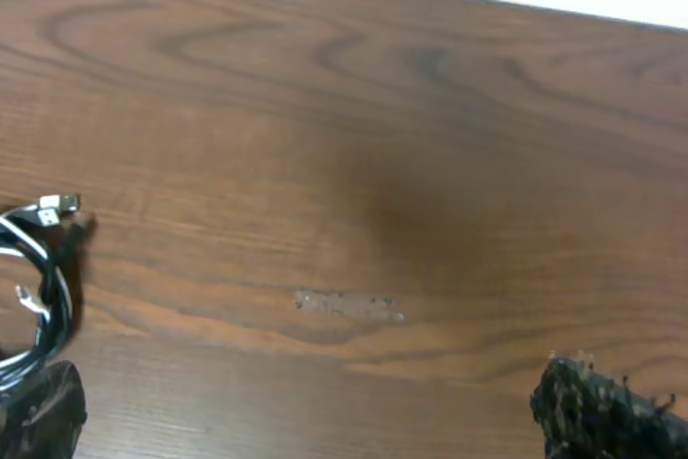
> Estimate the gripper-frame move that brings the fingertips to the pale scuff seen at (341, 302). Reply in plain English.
Move 2.7 cm to the right, 10.7 cm down and 21.5 cm forward.
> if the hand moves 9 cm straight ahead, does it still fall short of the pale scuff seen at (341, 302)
yes
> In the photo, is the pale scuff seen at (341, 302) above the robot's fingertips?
Yes.
